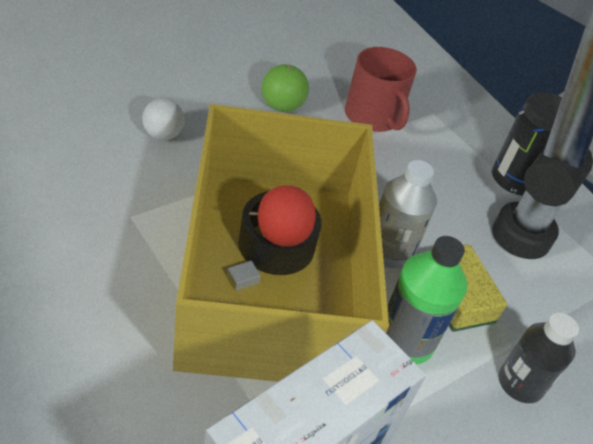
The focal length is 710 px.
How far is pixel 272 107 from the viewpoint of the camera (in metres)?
1.039

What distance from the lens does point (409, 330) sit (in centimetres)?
74.5

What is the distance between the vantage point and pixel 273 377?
73.9cm

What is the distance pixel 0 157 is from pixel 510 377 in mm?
677

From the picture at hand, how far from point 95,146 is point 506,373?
59.1 cm

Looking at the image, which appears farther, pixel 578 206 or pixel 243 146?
pixel 578 206

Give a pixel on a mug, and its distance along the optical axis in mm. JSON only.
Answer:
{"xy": [379, 93], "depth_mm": 1010}

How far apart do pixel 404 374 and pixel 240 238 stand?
0.359 meters

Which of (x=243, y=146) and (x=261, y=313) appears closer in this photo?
(x=261, y=313)

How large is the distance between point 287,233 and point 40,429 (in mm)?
315

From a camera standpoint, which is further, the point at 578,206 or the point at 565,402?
the point at 578,206

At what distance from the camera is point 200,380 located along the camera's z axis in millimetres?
733

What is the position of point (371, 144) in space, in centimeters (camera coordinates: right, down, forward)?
(9.0, -9.2, 84.7)

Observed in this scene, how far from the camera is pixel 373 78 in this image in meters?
0.997

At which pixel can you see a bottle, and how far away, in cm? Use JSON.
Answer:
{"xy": [539, 358], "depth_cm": 72.1}

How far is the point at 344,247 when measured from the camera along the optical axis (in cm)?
88.7

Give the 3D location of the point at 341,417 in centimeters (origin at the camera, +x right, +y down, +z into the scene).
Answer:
(3.2, 13.8, 50.1)

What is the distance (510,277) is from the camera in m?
0.899

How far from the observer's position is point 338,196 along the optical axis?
3.108 feet
